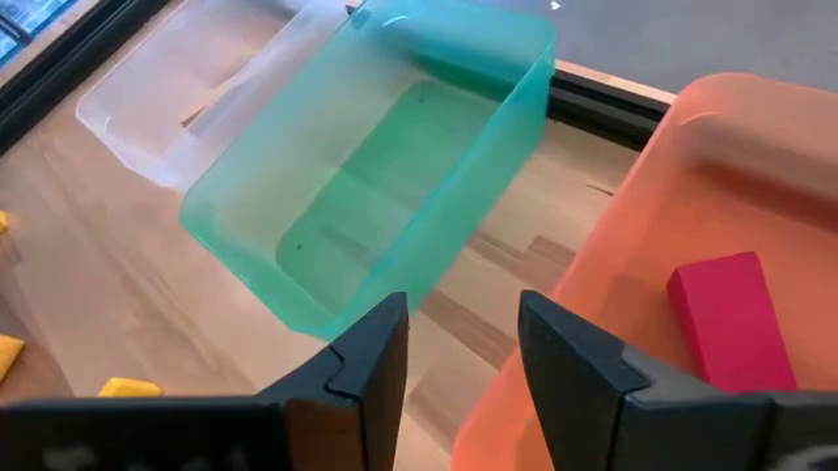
**Say how far the tool tip is from the green bin at (381, 196).
(A) 6.8 in (B) 2.0 in (C) 3.7 in**
(A) 6.8 in

**In which direction and by how much should the end effector translate sideways to align with the red block at (727, 321)?
(A) right by 4.3 in (B) left by 4.3 in**
(A) right by 4.3 in

**How far should the fingers shift up or down, in the wrist frame, to be in line with the red block at (727, 321)?
(A) down by 1.4 in (B) up by 1.4 in**
(A) down by 1.4 in

**From the wrist camera view, how far is the orange bin at (681, 236) from the fingertips?
(A) 5.9 in (B) 3.0 in**
(A) 5.9 in

**What forward distance along the approach axis separates the fingertips from the red block at (727, 321)?
(A) 1.3 in (B) 2.0 in**
(B) 2.0 in

